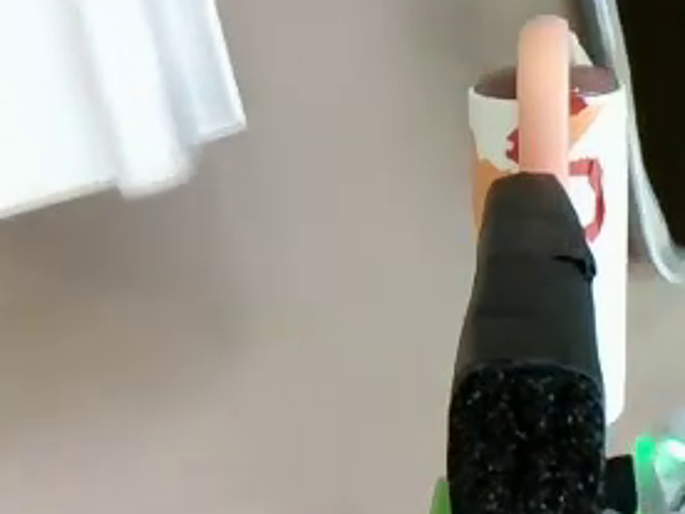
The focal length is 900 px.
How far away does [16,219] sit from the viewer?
0.350m

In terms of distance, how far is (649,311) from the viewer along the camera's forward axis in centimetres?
66.2

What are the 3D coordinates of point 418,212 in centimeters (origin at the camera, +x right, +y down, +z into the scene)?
(4.1, -2.5, 49.5)

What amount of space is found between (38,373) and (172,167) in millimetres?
122

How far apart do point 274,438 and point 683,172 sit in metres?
0.246

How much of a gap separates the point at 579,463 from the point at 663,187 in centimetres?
36.8

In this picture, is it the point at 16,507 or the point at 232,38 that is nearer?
the point at 16,507

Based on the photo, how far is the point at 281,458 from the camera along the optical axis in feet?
1.446

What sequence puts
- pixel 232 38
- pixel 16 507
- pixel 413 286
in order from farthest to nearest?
pixel 413 286 → pixel 232 38 → pixel 16 507

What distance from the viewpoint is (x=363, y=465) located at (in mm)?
478

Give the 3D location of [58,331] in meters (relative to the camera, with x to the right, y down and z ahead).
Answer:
(-0.119, 0.031, 0.364)

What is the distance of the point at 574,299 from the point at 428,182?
0.377 meters

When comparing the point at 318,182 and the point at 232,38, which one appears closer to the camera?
the point at 232,38

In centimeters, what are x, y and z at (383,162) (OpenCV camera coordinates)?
(2.1, -5.0, 47.7)

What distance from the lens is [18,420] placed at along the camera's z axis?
13.91 inches

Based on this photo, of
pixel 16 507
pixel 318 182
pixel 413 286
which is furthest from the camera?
pixel 413 286

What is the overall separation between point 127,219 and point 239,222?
0.058 meters

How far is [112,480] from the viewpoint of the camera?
1.253 ft

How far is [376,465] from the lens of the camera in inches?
19.01

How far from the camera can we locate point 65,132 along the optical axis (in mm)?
307

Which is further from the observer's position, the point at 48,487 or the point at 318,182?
the point at 318,182

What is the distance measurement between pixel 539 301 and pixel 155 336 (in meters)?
0.293

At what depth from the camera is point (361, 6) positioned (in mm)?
463
